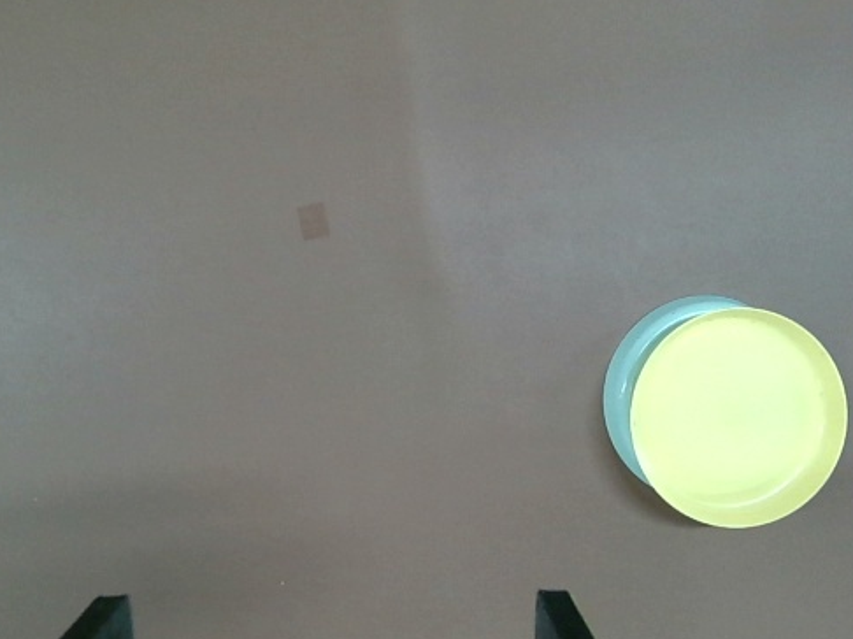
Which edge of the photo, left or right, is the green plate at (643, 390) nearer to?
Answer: right
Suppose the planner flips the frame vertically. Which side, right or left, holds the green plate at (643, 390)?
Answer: right
